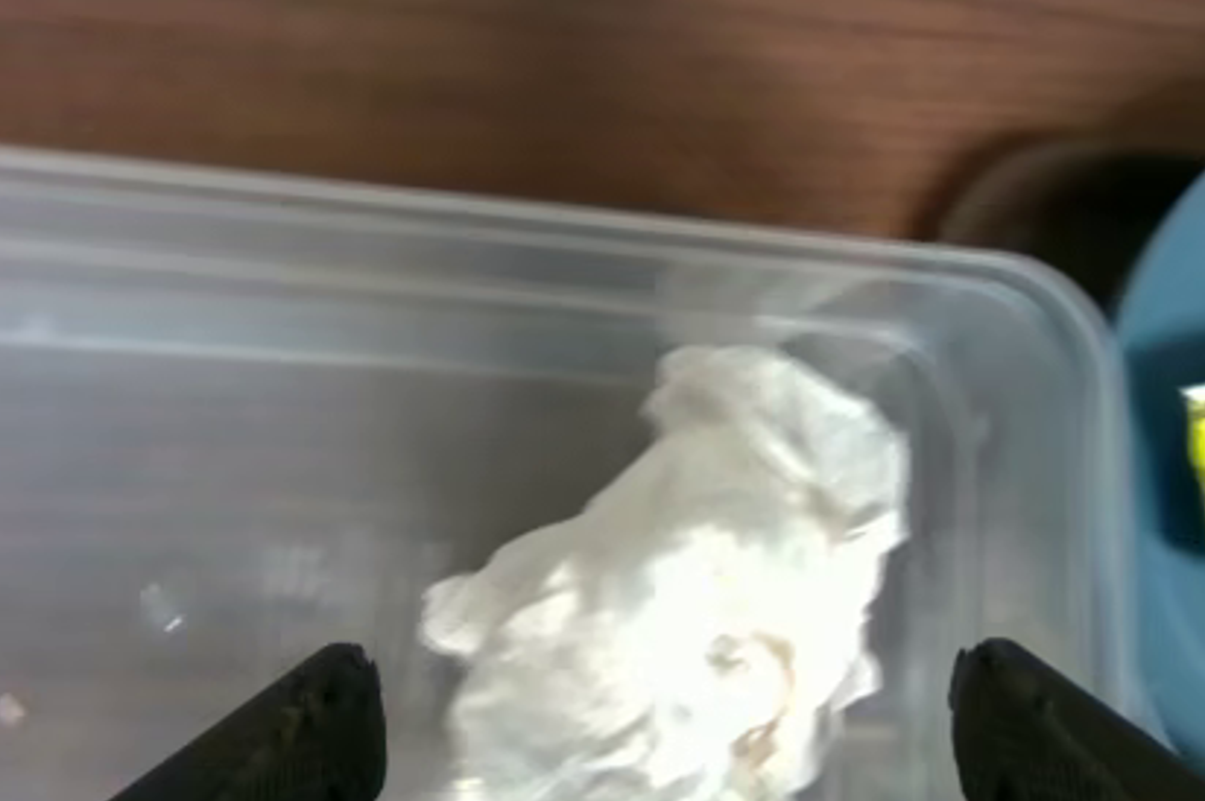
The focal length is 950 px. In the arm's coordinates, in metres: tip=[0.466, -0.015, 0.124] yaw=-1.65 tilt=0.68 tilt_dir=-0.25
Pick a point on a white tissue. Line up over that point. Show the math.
White tissue: pixel (650, 629)
Going straight down, the gripper lands at: (597, 637)
Gap right in the image ≈ 0.010 m
Gap up in the image ≈ 0.002 m
Image right, in the arm's axes = (cos(yaw), sin(yaw)) = (cos(-1.65), sin(-1.65)) = (-0.079, -0.997)
Image up, in the arm's axes = (-sin(yaw), cos(yaw)) = (0.997, -0.079)
Move = gap right × image right + gap up × image up = 0.010 × (-0.079, -0.997) + 0.002 × (0.997, -0.079) = (0.001, -0.010) m
Target = tip + move = (0.466, -0.015) + (0.001, -0.010) = (0.467, -0.025) m
Length of the move = √(0.001² + (-0.010)²) = 0.010 m
Lined up before the move (within 0.02 m)? 0.010 < 0.02, so yes
